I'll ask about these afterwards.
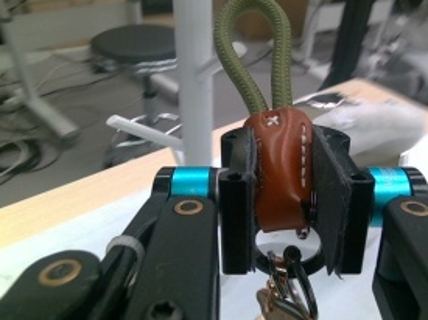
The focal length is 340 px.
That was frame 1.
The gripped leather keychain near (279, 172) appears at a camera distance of 0.10 meters.
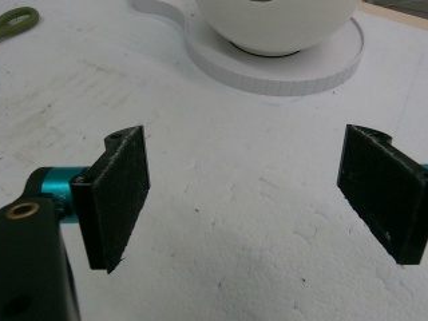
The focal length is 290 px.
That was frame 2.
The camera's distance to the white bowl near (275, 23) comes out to 0.20 meters.
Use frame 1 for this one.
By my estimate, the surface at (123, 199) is 0.37 meters from the camera.
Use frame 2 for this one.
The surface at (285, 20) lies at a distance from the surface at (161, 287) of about 0.18 meters.
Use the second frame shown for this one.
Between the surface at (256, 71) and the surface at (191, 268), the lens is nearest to the surface at (191, 268).
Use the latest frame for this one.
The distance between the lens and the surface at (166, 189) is 0.18 meters.
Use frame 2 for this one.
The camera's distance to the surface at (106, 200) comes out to 0.08 meters.
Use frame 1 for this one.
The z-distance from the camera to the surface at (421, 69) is 2.15 meters.
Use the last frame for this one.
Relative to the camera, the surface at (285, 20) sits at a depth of 0.20 meters.
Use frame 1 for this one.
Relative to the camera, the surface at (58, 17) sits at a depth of 1.63 meters.
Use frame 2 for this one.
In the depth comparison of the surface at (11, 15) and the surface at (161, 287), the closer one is the surface at (161, 287).
